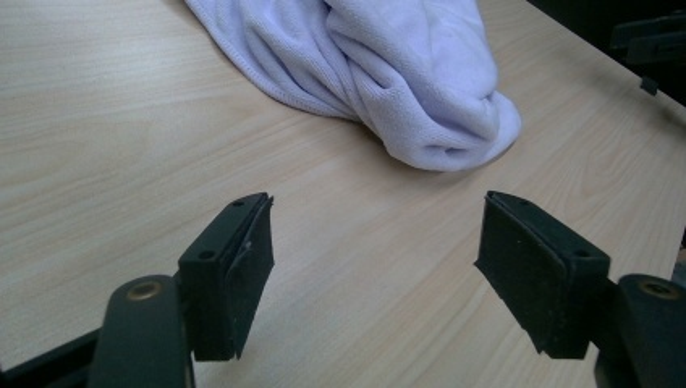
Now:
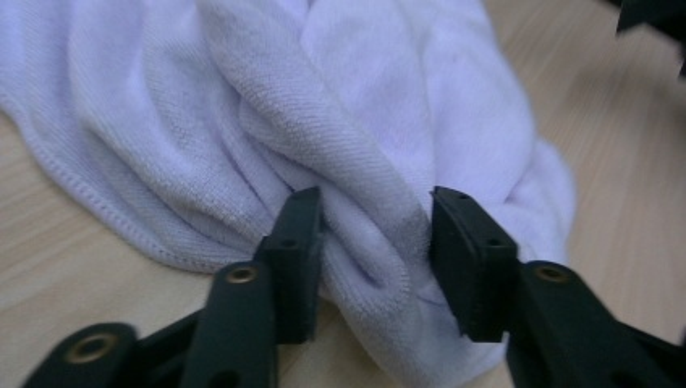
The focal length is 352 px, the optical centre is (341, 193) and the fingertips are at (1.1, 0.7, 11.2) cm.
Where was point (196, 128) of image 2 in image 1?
[303, 29]
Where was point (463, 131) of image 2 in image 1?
[448, 67]
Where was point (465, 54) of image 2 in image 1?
[457, 35]
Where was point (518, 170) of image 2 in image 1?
[480, 93]
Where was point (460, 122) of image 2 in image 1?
[447, 63]
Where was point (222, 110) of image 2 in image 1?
[316, 25]
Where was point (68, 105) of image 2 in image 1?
[235, 16]
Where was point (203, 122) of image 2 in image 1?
[306, 28]
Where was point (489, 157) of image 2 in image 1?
[460, 79]
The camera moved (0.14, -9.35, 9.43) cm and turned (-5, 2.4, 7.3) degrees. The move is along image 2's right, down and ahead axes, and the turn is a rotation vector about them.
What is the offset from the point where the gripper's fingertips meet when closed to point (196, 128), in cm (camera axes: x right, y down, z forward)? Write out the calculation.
Match in image 1: (303, 29)
Lens distortion: small
Corrected for the turn = (303, 29) rotated by (5, -2.4, -7.3) degrees = (262, -4)
Parallax in y = -4 - 128 = -132 px
Pixels from centre = -4 - 193 = -197 px
Depth = (focal length * move down - pixels from centre * move ahead) / parallax = (352 * (-9.35) - (-197) * 9.43) / (-132) = (-3291.2 - (-1857.71)) / (-132) = -1433.49 / (-132) = 10.9 cm
Right of the camera = (x - centre x) * depth / focal length = (196 - 341) * 10.9 / 352 = -4.5 cm
Down from the camera = (y - centre y) * depth / focal length = (128 - 193) * 10.9 / 352 = -2.0 cm
From the fingertips = (right, down, depth) - fingertips = (-4.5, -2.0, 10.9) - (1.1, 0.7, 11.2) = (-5.6, -2.7, -0.3) cm
Between the fingers? no
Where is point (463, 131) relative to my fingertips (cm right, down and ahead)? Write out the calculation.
Match in image 1: (448, 67)
Lens distortion: small
Corrected for the turn = (448, 67) rotated by (5, -2.4, -7.3) degrees = (417, 21)
Parallax in y = 21 - 131 = -110 px
Pixels from centre = 21 - 193 = -172 px
Depth = (focal length * move down - pixels from centre * move ahead) / parallax = (352 * (-9.35) - (-172) * 9.43) / (-110) = (-3291.2 - (-1621.96)) / (-110) = -1669.24 / (-110) = 15.2 cm
Right of the camera = (x - centre x) * depth / focal length = (463 - 341) * 15.2 / 352 = 5.3 cm
Down from the camera = (y - centre y) * depth / focal length = (131 - 193) * 15.2 / 352 = -2.7 cm
From the fingertips = (right, down, depth) - fingertips = (5.3, -2.7, 15.2) - (1.1, 0.7, 11.2) = (4.2, -3.4, 4.0) cm
Between the fingers? no
